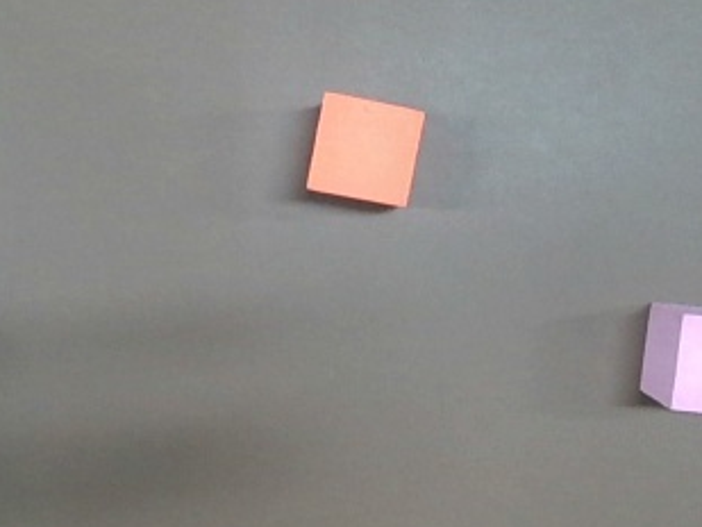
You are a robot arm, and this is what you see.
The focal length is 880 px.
Prompt: The orange block — how wide is it in reality? Measure in cm.
Response: 6.1

Prompt: Give the depth of the orange block relative to the camera. Measure in cm.
Response: 53.4

